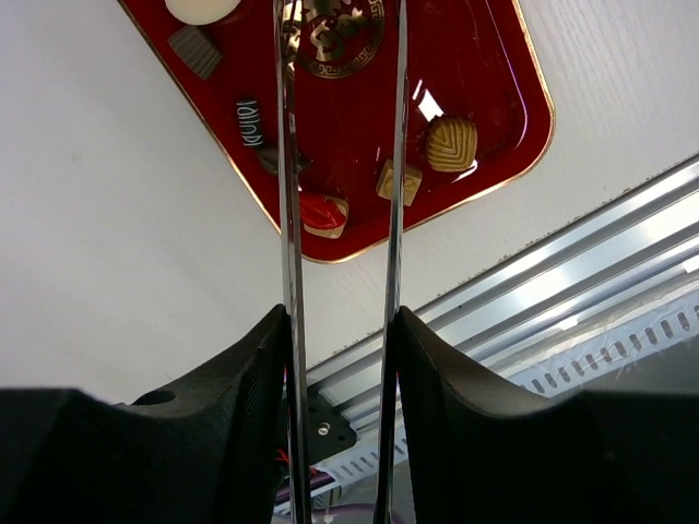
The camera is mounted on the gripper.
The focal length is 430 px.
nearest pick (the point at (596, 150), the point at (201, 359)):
The point at (596, 150)
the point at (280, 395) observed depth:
0.11 m
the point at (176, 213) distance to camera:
0.28 m
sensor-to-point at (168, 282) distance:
0.31 m
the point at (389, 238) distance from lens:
0.27 m
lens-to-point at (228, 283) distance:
0.31 m
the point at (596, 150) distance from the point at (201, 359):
0.32 m
